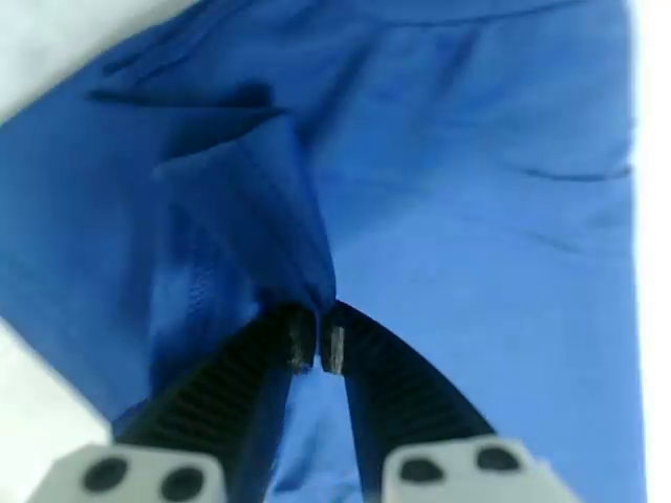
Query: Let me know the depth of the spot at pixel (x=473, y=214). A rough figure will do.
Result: 14 centimetres
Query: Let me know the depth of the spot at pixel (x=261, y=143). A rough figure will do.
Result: 13 centimetres
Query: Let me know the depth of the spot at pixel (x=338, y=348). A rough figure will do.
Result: 12 centimetres
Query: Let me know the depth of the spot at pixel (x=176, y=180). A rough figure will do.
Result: 13 centimetres
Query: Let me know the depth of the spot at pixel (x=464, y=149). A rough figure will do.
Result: 13 centimetres
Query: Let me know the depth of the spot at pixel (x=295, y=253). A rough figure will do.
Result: 14 centimetres
